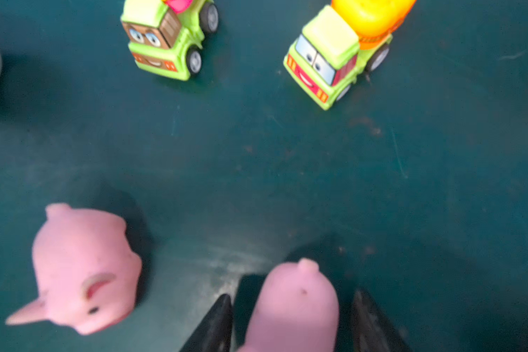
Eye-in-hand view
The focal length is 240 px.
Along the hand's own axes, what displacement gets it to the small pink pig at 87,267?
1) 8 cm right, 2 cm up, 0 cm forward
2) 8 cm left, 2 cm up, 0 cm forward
2
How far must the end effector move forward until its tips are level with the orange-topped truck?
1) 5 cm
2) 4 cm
2
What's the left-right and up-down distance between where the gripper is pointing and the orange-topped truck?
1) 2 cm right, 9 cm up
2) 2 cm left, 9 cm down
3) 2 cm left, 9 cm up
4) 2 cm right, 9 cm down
1
